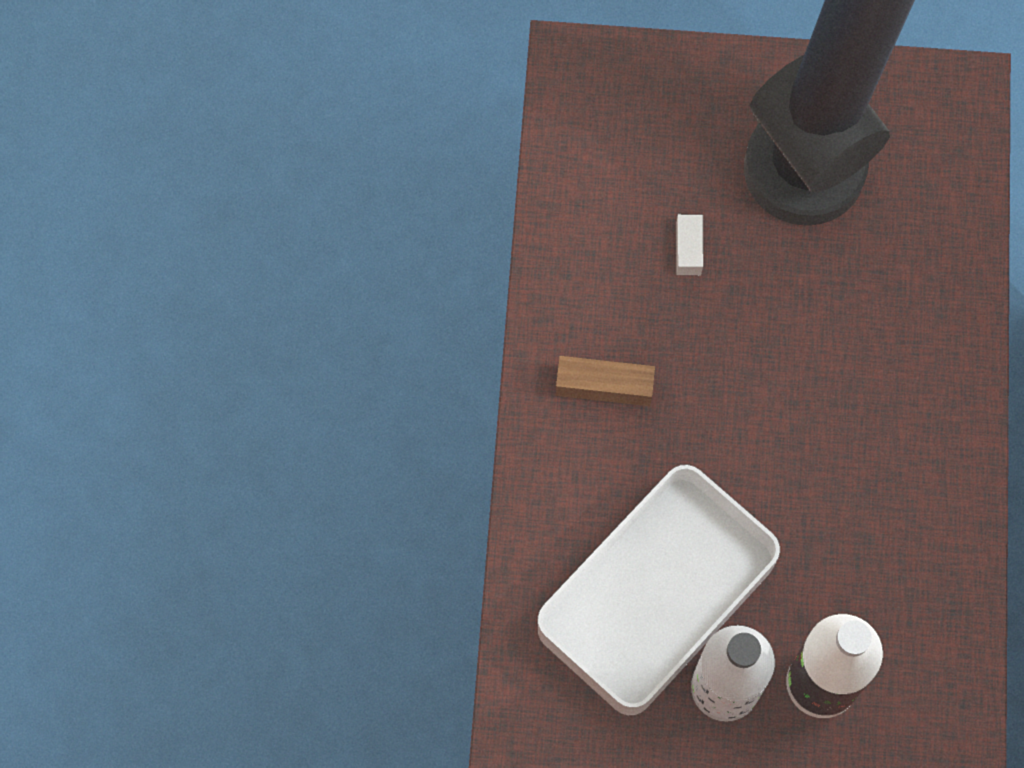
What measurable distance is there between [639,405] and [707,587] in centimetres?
20.0

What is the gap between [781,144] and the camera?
2.203m

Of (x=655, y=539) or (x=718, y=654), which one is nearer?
(x=718, y=654)

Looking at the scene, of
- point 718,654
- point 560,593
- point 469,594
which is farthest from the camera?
point 469,594

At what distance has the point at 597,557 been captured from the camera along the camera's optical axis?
7.126 feet

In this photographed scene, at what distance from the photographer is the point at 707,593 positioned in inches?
85.97

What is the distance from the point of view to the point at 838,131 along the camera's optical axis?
2158mm

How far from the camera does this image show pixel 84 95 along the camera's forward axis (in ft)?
10.582

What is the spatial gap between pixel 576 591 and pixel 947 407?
42.4 centimetres

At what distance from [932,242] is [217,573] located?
3.806 feet

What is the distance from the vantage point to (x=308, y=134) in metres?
3.207

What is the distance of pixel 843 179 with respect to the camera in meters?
2.242

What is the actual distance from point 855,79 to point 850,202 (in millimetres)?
254

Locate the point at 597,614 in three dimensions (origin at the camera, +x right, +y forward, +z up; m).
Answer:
(0.084, 2.177, -0.226)

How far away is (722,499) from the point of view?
2.185 m

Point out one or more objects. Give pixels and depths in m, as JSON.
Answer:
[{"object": "bottle", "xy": [732, 673], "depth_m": 2.005}, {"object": "tray", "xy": [657, 589], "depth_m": 2.185}]

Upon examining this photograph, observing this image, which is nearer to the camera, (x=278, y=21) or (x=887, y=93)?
(x=887, y=93)

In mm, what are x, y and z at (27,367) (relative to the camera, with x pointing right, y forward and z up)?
(-676, 3093, 23)
